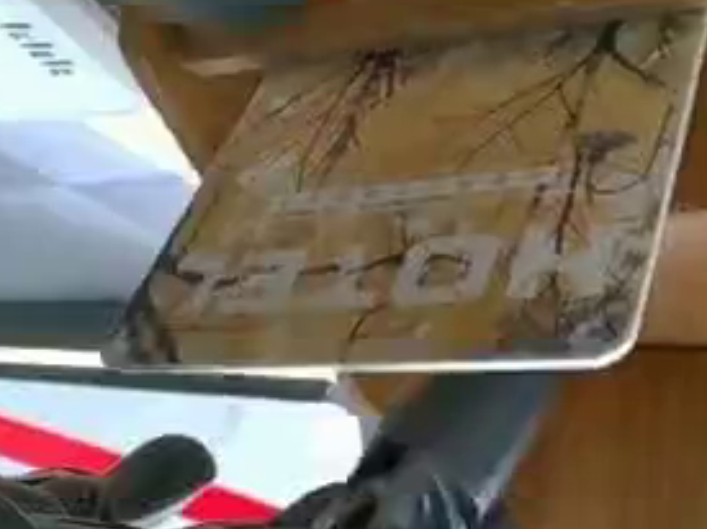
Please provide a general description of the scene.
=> A card with rounded corners, printed with dark branches and large pale lettering, occupies the centre of the view. Brown, wood-like surfaces appear behind it and to the right, with white and pale blue-grey areas on the left. Dark objects and a white surface with a red stripe are visible along the bottom.
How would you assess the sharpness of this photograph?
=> The photograph is noticeably blurry, with little fine detail.
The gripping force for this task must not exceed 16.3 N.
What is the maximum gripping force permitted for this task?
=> The maximum permitted gripping force is 16.3 N.
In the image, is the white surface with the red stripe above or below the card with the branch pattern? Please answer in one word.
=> Below
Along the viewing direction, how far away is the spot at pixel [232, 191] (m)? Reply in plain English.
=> Relative to the camera, the spot at pixel [232, 191] sits at a depth of 0.12 meters.
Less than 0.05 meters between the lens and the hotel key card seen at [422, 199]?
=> no
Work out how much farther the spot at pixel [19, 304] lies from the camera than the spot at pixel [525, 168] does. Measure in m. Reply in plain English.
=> Along the viewing axis, the spot at pixel [19, 304] lies beyond the spot at pixel [525, 168] by 3.86 meters.
